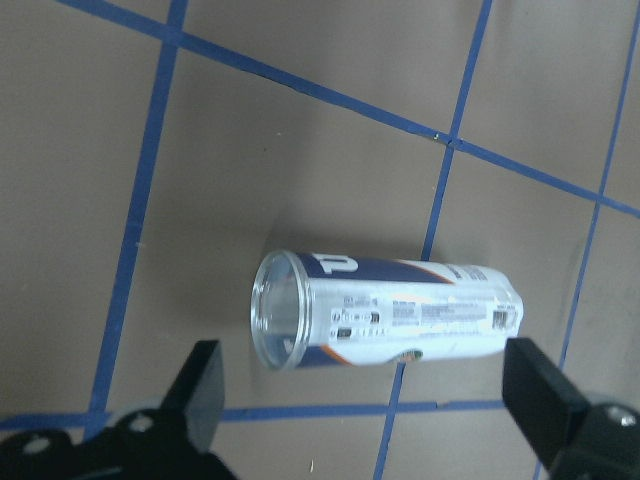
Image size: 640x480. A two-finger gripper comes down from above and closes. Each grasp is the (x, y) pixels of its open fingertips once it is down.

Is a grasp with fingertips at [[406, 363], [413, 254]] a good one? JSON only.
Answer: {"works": true}

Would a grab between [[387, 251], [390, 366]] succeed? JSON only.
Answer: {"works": true}

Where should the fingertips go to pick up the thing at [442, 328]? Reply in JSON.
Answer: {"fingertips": [[396, 368], [410, 250]]}

